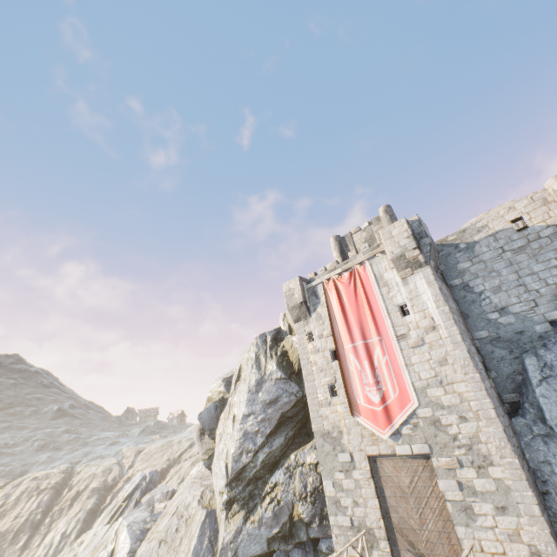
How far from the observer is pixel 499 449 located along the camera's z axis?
10484 mm

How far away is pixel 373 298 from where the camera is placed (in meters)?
15.4

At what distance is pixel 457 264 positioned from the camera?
15.7 meters

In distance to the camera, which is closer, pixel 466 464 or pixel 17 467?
pixel 466 464

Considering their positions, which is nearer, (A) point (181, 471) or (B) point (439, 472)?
(B) point (439, 472)

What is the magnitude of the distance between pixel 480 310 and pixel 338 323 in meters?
7.32

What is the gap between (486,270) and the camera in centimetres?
1472

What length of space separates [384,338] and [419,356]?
181 centimetres

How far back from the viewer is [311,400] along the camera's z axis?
1655 centimetres

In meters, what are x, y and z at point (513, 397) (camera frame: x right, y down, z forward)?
(10.81, 5.46, 12.79)

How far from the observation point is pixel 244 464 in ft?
60.0

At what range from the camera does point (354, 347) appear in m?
15.2

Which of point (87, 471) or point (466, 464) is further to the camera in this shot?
point (87, 471)

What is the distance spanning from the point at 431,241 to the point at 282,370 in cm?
1285

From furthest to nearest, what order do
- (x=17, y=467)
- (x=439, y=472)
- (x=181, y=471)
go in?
(x=17, y=467) → (x=181, y=471) → (x=439, y=472)

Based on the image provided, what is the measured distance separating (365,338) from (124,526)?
28.6 m

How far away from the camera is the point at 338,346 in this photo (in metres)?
16.1

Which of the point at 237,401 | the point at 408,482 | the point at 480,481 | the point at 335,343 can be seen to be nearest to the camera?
the point at 480,481

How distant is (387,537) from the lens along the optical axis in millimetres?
12328

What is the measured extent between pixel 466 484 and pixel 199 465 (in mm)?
27164

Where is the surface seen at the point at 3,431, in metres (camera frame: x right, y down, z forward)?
(-67.38, 37.36, 68.12)

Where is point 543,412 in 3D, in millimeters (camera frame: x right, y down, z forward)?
(10556, 5356, 11094)

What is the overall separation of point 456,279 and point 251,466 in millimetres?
17153
